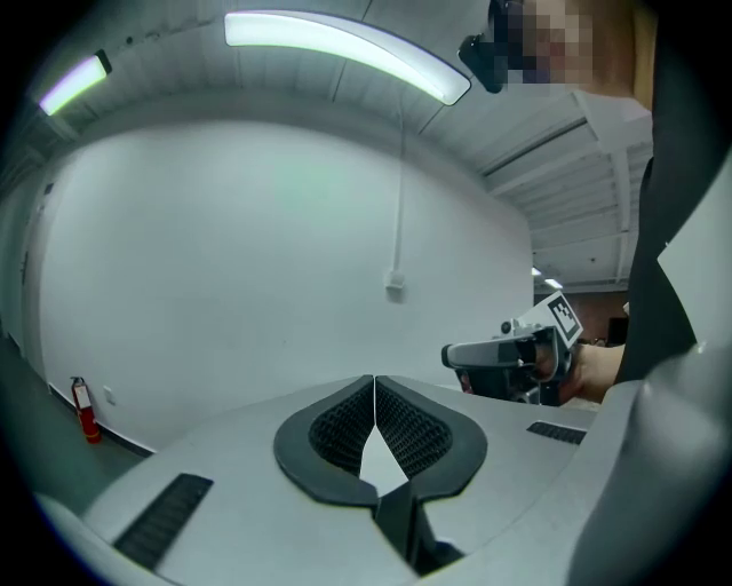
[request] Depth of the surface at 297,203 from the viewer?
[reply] 76.8 centimeters.
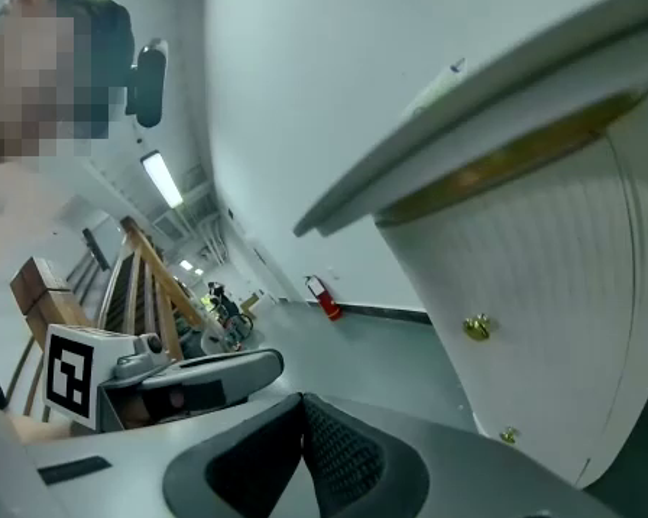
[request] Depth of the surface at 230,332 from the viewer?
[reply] 324.9 centimeters.
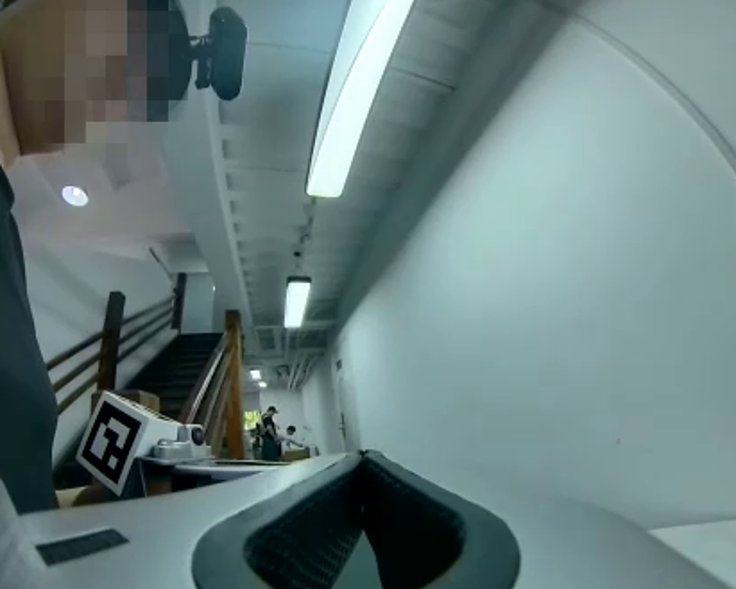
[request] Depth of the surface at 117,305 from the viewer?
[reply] 232.0 centimeters.
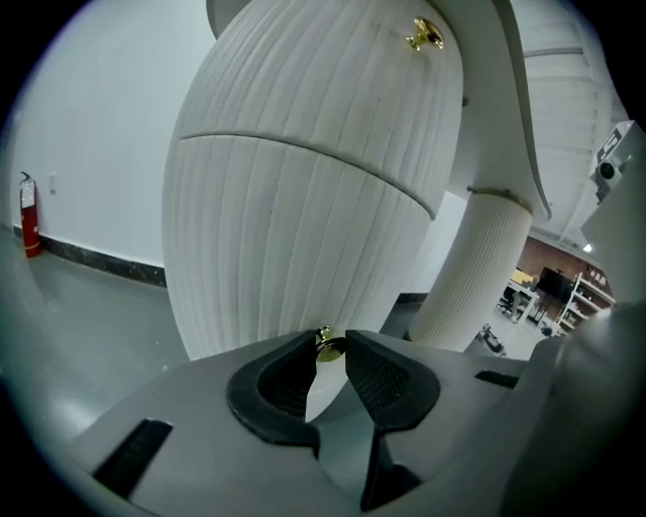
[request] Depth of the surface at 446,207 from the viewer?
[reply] 72.9 centimeters.
